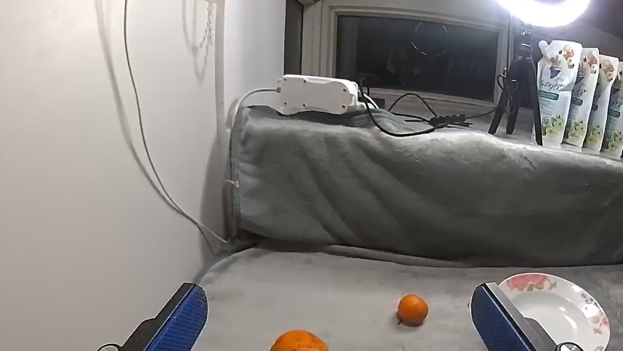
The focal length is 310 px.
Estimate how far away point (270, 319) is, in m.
0.352
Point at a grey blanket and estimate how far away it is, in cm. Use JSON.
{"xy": [316, 178], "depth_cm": 45.9}
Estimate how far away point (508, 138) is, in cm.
47.1
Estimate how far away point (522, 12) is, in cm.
41.2
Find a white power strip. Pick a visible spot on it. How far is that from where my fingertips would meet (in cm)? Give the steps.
Where the fingertips would meet: at (339, 275), depth: about 13.1 cm
White power strip: at (301, 92), depth: about 46.9 cm
Forward = object depth - fingertip depth = 46.9 - 13.1 = 33.8 cm
Right of the fingertips: about -5.9 cm
Down from the fingertips: about -19.1 cm
Distance = sqrt(forward^2 + right^2 + down^2) = sqrt(33.8^2 + (-5.9)^2 + (-19.1)^2) = 39.3 cm
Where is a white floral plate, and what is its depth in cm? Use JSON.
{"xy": [569, 314], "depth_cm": 32.8}
